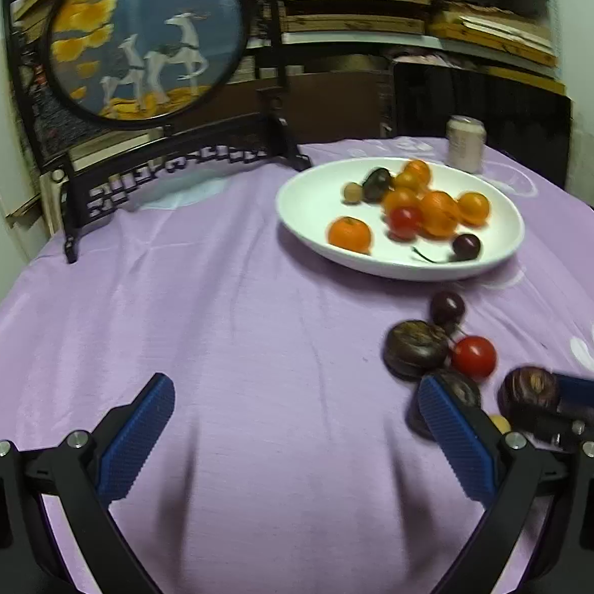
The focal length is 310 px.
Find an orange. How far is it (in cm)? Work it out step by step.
Pixel: (350, 234)
Edges: (329, 227), (371, 240)
Apparent span = √((371 - 329)² + (240 - 227)²) = 44 px
True span ≈ 3.7 cm
Distance = focal length × true span / apparent span = 310 × 3.7 / 44 = 26.1 cm
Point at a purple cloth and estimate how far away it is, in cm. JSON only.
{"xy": [285, 496], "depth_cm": 12.7}
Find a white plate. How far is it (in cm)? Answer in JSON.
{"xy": [308, 202], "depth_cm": 33.6}
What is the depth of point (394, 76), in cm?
85.9
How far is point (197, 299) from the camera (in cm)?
24.6
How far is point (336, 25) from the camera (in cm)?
82.0
